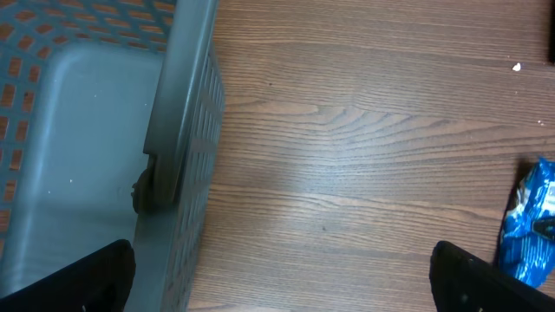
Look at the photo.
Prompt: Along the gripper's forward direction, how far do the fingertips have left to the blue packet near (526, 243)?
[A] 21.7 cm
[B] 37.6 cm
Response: [A] 21.7 cm

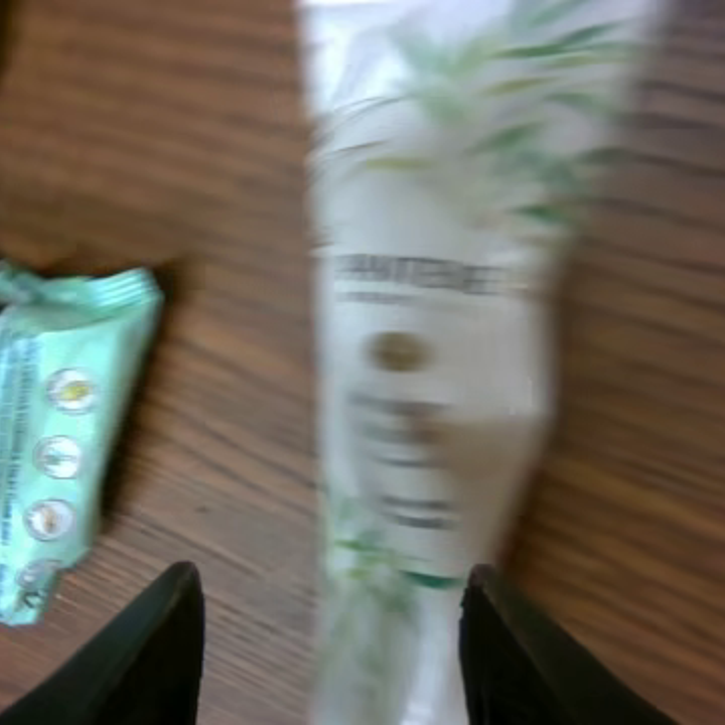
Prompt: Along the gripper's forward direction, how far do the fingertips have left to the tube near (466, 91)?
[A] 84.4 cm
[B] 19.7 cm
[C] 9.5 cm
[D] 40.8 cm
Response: [C] 9.5 cm

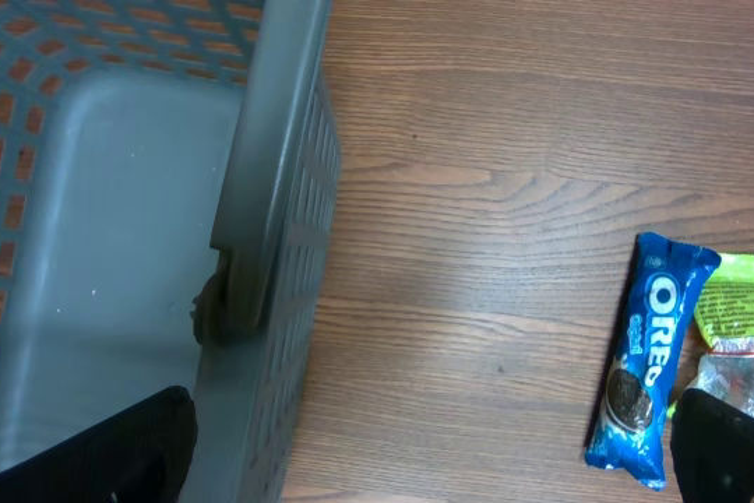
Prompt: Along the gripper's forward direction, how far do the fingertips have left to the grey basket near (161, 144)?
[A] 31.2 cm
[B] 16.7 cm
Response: [A] 31.2 cm

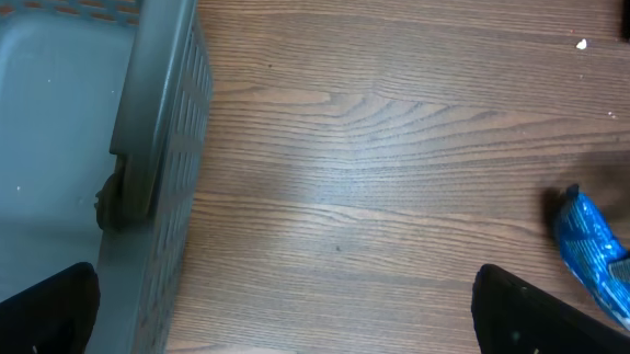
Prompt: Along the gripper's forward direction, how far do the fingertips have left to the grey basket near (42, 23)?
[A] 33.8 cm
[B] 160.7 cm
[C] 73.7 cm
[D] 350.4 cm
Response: [A] 33.8 cm

